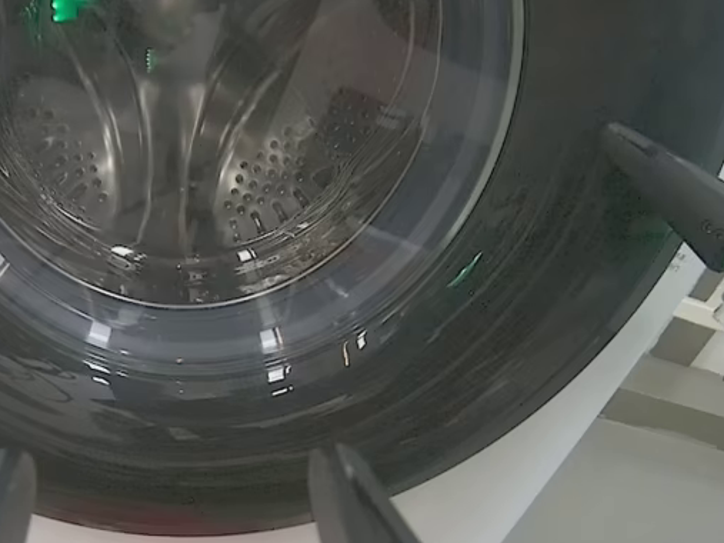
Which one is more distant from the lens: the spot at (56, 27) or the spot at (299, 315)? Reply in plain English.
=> Between the spot at (56, 27) and the spot at (299, 315), the one lying at greater depth is the spot at (299, 315).
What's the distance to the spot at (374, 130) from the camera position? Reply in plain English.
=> In camera coordinates, the spot at (374, 130) has a depth of 15.6 inches.
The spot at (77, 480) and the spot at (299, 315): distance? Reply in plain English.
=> distance from the spot at (77, 480) to the spot at (299, 315) is roughly 6.5 inches
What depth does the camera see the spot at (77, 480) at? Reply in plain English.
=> From the viewpoint of this photo, the spot at (77, 480) is 14.5 inches away.
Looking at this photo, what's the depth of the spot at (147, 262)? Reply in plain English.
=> The spot at (147, 262) has a depth from the camera of 15.9 inches.
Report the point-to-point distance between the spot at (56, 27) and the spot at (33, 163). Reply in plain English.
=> As the crow flies, the spot at (56, 27) to the spot at (33, 163) is 2.8 inches.
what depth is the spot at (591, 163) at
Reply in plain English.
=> In camera coordinates, the spot at (591, 163) has a depth of 14.7 inches.
